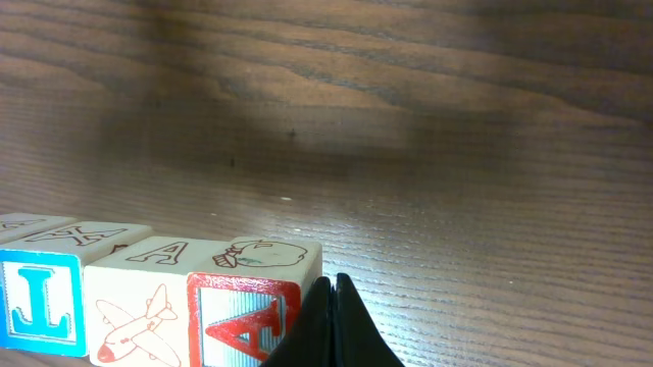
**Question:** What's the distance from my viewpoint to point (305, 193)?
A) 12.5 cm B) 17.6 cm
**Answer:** B

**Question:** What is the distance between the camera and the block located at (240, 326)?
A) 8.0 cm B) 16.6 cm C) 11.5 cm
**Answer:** A

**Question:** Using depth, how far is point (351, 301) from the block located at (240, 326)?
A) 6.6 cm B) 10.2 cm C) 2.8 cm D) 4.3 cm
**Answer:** C

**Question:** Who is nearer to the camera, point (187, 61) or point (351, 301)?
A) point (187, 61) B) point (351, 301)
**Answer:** B

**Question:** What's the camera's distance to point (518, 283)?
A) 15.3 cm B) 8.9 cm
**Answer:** A

